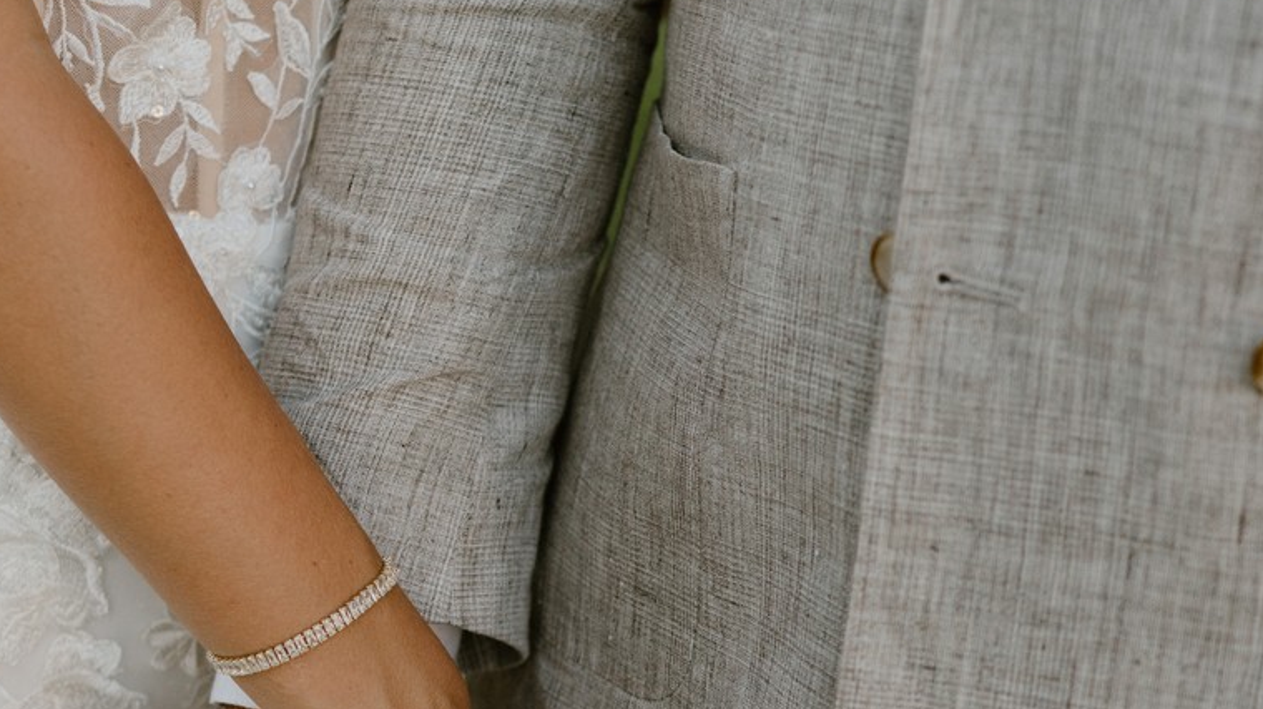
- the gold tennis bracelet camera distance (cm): 102
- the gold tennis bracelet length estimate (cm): 6
